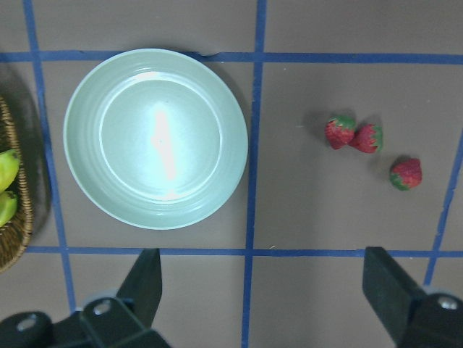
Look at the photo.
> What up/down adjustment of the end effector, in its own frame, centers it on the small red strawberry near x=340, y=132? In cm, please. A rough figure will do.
4 up
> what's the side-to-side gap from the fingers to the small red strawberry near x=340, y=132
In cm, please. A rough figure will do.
9 right
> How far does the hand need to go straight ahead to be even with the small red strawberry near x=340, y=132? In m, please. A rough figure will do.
0.21
